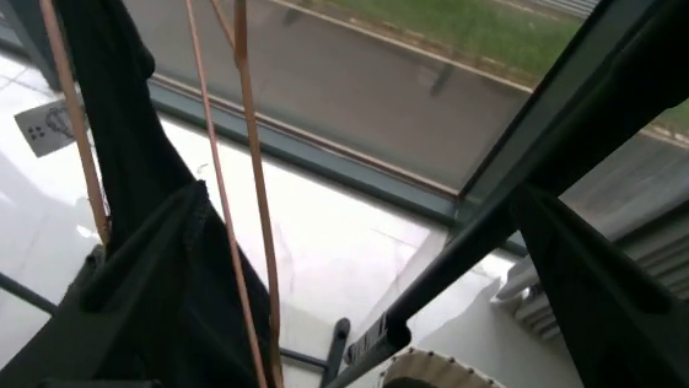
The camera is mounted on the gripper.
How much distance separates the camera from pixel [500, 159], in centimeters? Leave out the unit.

111.2

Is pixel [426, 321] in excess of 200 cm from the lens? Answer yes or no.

No

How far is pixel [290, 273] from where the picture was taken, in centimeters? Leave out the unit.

116.6

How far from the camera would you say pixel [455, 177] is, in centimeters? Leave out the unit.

133.0

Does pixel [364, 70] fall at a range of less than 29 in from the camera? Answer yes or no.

No

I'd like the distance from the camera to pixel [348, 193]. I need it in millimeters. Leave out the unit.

1332

